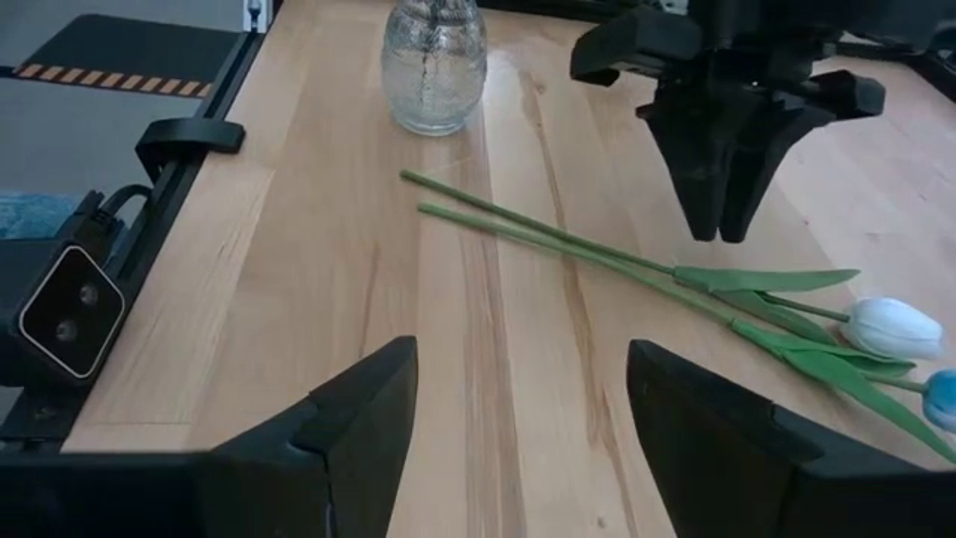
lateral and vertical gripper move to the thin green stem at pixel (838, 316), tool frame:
8 in to the right, 3 in down
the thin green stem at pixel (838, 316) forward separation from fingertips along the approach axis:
6 in
